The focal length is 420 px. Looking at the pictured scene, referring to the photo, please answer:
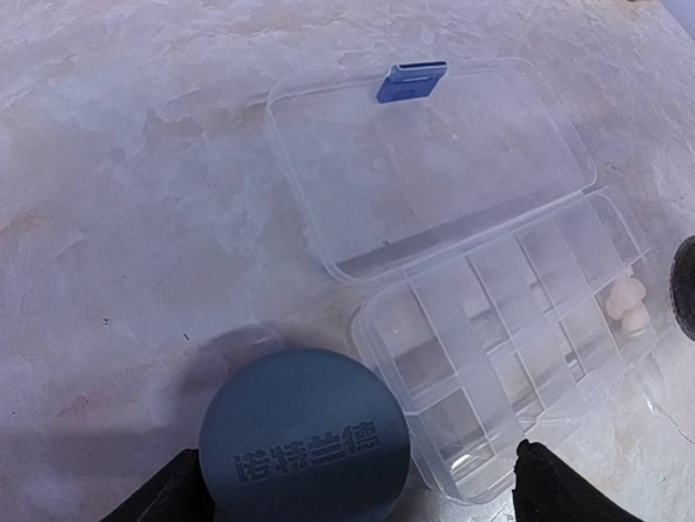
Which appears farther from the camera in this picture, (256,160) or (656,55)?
(656,55)

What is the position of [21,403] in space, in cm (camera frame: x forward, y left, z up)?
(9.0, 9.5, -4.1)

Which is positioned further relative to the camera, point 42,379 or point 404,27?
point 404,27

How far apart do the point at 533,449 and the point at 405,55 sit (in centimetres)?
16.7

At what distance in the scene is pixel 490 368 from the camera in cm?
12.7

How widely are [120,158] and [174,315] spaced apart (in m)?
0.059

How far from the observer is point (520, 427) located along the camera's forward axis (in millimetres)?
122

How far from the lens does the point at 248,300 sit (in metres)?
0.118

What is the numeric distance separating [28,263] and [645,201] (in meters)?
0.275

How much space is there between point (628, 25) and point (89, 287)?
455 millimetres

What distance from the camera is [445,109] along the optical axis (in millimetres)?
166

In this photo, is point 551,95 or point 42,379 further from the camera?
point 551,95

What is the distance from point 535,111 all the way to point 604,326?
109 millimetres

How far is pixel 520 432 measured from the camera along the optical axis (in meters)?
0.121

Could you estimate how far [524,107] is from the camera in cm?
18.2

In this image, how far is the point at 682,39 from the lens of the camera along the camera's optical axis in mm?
347

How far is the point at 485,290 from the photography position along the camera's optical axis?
137 mm

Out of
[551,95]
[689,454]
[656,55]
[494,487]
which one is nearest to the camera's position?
[494,487]

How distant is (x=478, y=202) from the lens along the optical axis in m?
0.151

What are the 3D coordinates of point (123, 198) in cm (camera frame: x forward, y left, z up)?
(12.0, 7.2, 2.0)

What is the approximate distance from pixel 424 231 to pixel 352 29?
4.17 inches

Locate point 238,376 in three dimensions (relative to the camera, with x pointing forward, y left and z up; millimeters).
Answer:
(94, 26, -27)

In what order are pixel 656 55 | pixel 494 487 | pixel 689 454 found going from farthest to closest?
pixel 656 55 > pixel 689 454 > pixel 494 487
